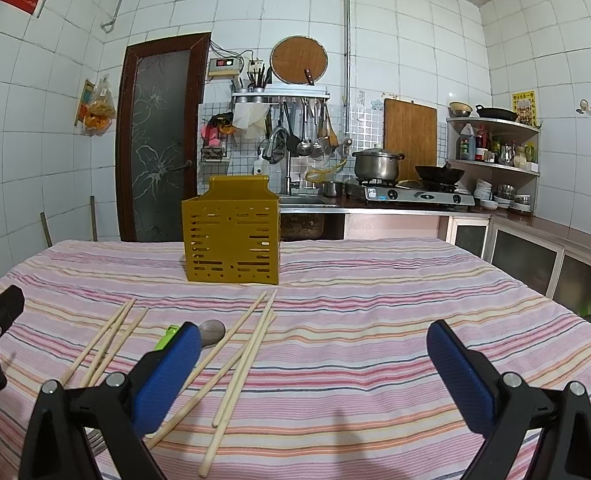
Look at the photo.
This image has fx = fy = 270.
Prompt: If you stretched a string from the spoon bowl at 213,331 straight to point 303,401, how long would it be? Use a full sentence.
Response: The distance from the spoon bowl at 213,331 to point 303,401 is 126 millimeters.

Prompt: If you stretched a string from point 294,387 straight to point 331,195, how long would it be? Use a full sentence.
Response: The distance from point 294,387 to point 331,195 is 1476 millimeters.

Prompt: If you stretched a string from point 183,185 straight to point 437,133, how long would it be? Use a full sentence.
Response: The distance from point 183,185 to point 437,133 is 1829 millimeters.

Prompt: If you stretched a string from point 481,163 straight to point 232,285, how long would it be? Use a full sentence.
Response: The distance from point 481,163 to point 232,285 is 1882 millimeters.

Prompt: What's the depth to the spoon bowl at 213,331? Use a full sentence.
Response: The range from the camera to the spoon bowl at 213,331 is 271 millimeters.

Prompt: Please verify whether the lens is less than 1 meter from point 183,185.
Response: Nope

